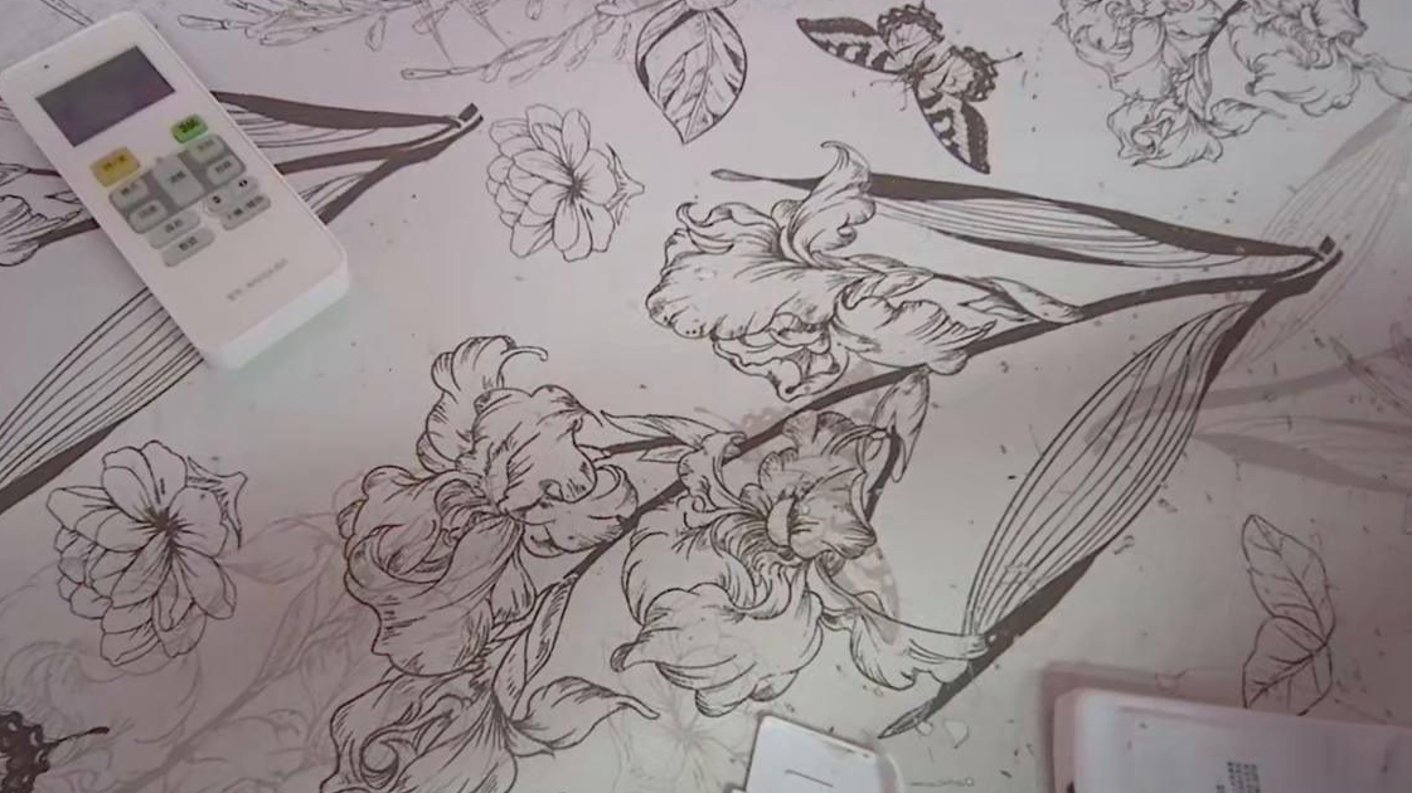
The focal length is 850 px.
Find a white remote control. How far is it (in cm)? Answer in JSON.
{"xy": [188, 198], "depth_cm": 27.4}
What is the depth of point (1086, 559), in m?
0.279
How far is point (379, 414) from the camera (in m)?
0.272
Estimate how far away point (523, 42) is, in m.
0.336
